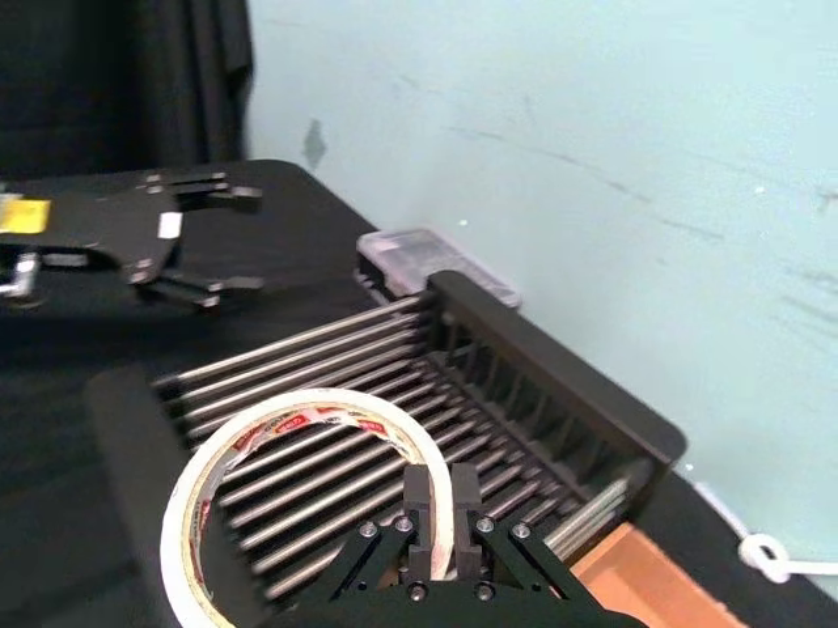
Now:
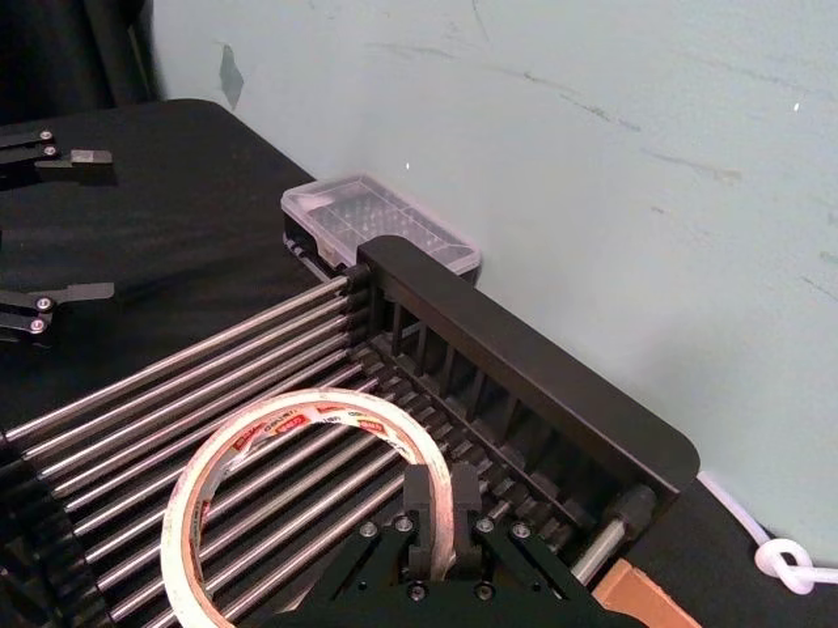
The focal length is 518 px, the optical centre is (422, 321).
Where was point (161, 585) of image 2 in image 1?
[265, 509]
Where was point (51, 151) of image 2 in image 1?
[222, 186]
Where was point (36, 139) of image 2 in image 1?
[207, 178]
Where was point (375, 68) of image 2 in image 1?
[444, 145]
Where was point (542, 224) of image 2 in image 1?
[573, 272]
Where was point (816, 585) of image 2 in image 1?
[792, 576]
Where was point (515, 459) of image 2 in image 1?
[543, 451]
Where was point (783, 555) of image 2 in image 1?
[762, 548]
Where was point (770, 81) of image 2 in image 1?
[742, 172]
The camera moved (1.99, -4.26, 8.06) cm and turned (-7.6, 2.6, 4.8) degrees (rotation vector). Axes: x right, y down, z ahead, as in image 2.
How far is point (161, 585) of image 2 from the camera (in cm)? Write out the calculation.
In image 1: (265, 509)
Lens distortion: small
With the camera's turn undone = (265, 509) rotated by (7.6, -2.6, -4.8) degrees = (259, 449)
Disparity in y = 449 − 585 = -136 px
Pixels from centre = 449 − 321 = 128 px
Depth = (focal length × move down − pixels from centre × move ahead) ÷ disparity = (518 × (-4.26) − 128 × 8.06) ÷ (-136) = (-2206.68 − 1031.68) ÷ (-136) = -3238.36 ÷ (-136) = 23.8 cm
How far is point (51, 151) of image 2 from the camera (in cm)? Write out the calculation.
In image 1: (222, 186)
Lens distortion: small
With the camera's turn undone = (222, 186) rotated by (7.6, -2.6, -4.8) degrees = (171, 126)
Disparity in x = 171 − 51 = 120 px
Pixels from centre = 171 − 422 = -251 px
Depth = (focal length × move right − pixels from centre × move ahead) ÷ disparity = (518 × 1.99 − (-251) × 8.06) ÷ 120 = (1030.82 − (-2023.06)) ÷ 120 = 3053.88 ÷ 120 = 25.4 cm
